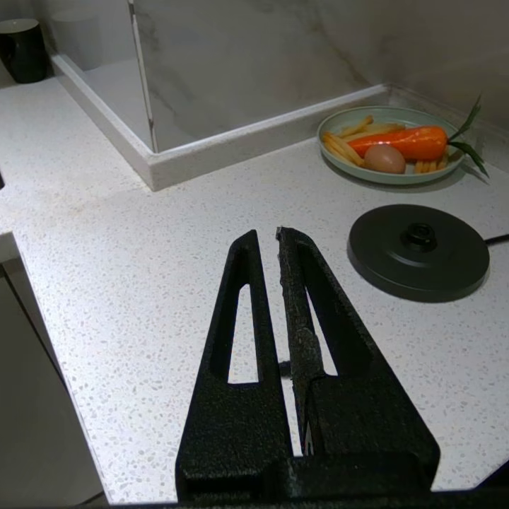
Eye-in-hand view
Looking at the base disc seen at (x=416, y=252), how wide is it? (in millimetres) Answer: 136 mm or so.
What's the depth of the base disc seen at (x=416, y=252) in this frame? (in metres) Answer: I'd estimate 0.454 m.
